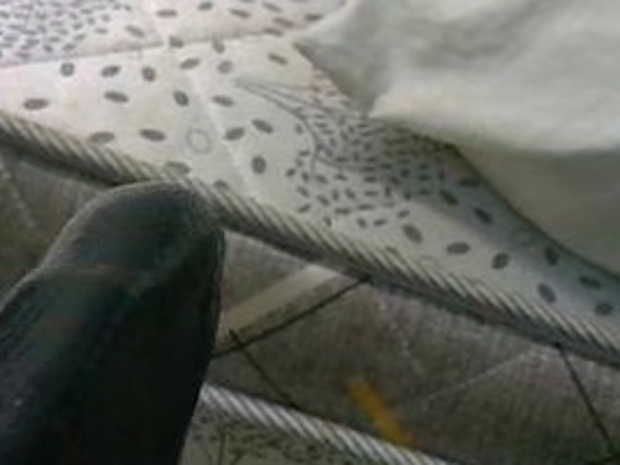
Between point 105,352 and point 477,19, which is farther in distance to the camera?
point 477,19

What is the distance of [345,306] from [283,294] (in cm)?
2.2

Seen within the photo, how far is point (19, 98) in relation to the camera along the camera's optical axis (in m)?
0.360

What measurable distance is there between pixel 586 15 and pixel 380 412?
161 mm

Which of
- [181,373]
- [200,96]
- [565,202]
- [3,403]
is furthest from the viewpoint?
[200,96]

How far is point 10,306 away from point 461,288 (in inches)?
10.43

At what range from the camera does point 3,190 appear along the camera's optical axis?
0.350m

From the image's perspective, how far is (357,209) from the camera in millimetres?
350

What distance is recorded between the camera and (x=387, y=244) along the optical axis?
1.122 feet

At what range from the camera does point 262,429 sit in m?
0.365

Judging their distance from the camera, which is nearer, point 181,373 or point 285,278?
point 181,373

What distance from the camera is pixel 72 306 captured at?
7.5 cm

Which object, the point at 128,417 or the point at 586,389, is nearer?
the point at 128,417

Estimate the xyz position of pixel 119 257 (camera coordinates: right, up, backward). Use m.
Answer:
(-0.015, -0.002, -0.082)

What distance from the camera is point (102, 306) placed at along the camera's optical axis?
7.6 centimetres

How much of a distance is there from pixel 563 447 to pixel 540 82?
0.432 feet

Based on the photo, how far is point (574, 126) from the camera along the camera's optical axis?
304 millimetres

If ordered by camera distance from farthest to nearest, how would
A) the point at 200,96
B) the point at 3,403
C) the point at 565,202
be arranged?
the point at 200,96
the point at 565,202
the point at 3,403

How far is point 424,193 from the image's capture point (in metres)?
0.360

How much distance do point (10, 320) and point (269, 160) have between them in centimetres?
28.7

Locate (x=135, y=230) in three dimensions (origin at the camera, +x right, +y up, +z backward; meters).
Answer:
(-0.015, 0.000, -0.089)

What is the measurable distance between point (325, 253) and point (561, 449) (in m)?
0.111

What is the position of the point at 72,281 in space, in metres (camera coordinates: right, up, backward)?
(-0.018, -0.004, -0.079)
